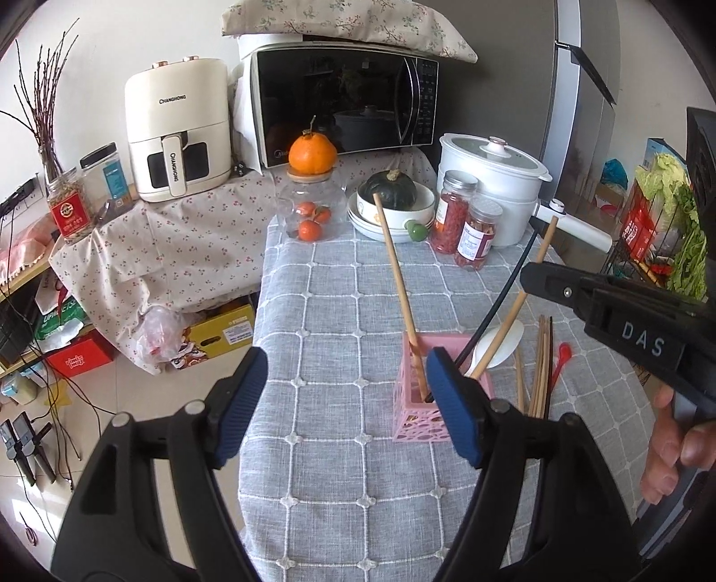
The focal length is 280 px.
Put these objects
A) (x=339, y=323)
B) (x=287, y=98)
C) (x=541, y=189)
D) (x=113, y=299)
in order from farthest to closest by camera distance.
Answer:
1. (x=541, y=189)
2. (x=113, y=299)
3. (x=287, y=98)
4. (x=339, y=323)

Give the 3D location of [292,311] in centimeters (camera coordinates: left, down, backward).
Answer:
(7.5, 4.2, -38.1)

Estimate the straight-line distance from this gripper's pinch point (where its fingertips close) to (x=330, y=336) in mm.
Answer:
225

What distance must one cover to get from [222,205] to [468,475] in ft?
2.048

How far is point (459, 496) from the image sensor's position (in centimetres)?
19.5

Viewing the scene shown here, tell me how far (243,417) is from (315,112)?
1.801 feet

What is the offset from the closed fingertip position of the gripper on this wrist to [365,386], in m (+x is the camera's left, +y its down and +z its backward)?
(-0.023, 0.086, -0.170)

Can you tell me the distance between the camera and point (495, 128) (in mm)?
618

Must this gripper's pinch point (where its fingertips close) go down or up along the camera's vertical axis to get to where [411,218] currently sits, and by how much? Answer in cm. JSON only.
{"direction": "up", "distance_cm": 14.4}

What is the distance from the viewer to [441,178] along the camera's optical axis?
507 millimetres

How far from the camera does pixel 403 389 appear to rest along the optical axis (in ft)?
0.674

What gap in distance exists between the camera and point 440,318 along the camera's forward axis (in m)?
0.376

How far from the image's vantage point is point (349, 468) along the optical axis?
228 millimetres

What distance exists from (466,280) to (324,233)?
10.90 inches

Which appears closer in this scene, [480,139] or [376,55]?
[376,55]

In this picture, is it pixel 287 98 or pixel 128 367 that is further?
pixel 128 367

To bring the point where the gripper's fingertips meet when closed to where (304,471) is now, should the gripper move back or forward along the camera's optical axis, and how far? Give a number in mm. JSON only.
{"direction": "forward", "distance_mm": 94}

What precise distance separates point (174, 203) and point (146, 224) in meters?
0.077

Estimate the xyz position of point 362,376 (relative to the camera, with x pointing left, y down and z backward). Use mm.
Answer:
(-20, 112, -311)

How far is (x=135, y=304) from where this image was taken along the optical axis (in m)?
0.517

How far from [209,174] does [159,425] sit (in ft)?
1.813

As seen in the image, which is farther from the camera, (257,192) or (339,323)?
(257,192)

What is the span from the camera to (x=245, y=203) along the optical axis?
55.9cm

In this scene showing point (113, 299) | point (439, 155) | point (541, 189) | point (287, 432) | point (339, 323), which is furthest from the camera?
point (439, 155)

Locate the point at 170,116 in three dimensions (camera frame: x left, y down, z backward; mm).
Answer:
(329, -309, -369)

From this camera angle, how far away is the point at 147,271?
476mm

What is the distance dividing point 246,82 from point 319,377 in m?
0.525
